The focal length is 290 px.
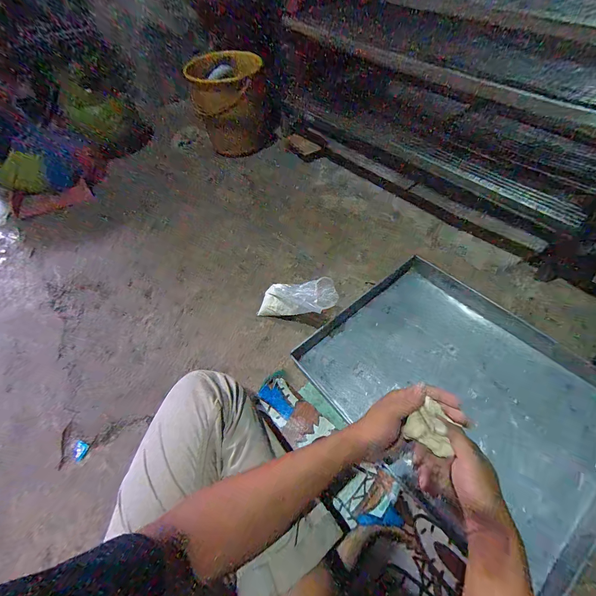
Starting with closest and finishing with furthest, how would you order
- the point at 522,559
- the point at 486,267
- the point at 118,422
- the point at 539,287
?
the point at 522,559 → the point at 118,422 → the point at 539,287 → the point at 486,267

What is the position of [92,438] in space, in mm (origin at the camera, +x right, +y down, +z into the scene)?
(-419, 285, 585)

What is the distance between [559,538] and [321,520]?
0.364m

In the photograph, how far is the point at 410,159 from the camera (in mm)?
796

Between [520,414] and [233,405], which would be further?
[520,414]

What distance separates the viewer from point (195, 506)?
0.333 metres

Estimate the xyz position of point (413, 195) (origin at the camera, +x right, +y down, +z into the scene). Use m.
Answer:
(0.337, -0.299, 0.841)

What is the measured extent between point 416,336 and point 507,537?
38.9 cm

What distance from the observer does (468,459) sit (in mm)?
346

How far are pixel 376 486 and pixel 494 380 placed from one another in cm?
31.4

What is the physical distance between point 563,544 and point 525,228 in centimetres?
62.7

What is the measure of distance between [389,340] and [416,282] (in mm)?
179

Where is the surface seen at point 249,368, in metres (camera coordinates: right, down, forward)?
(-0.107, 0.155, 0.627)

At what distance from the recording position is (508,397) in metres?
0.555

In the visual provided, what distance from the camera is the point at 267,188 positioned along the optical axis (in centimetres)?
77.3

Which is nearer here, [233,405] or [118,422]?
[233,405]

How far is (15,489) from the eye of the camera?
499 millimetres

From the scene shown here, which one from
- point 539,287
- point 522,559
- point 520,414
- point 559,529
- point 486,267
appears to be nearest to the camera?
point 522,559

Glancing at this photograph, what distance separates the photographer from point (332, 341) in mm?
651

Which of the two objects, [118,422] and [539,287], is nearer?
[118,422]

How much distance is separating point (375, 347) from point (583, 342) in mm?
434

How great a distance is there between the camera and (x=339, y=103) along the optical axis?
745mm

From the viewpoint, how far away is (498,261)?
750 millimetres
